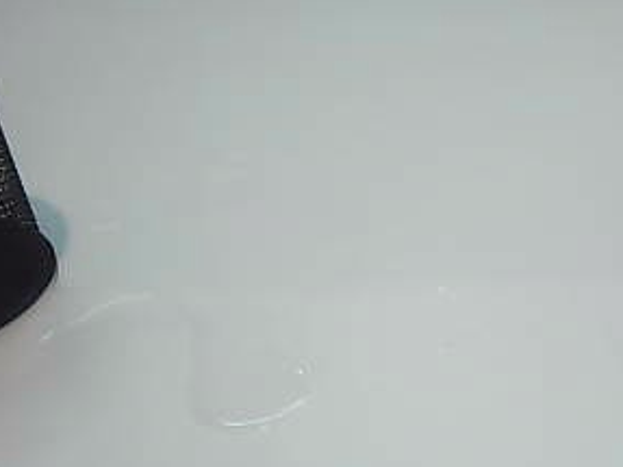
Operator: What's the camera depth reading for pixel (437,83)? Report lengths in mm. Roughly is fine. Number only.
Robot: 470
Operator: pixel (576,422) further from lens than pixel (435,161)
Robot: no
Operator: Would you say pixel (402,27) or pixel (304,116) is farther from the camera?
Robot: pixel (402,27)
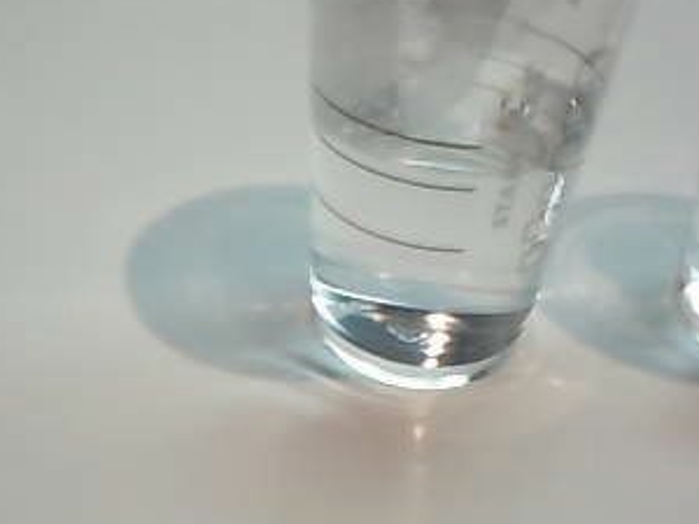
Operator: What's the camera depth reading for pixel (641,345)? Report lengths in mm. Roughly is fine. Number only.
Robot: 333
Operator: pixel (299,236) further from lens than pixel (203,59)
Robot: no
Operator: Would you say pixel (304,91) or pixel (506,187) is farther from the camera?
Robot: pixel (304,91)
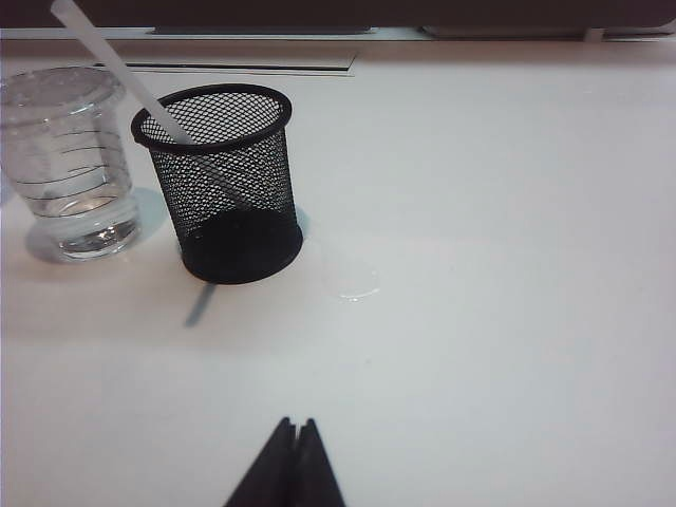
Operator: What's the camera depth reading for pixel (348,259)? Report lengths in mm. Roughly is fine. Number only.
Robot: 323
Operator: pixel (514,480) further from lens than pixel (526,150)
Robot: no
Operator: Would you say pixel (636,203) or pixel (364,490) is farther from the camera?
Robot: pixel (636,203)
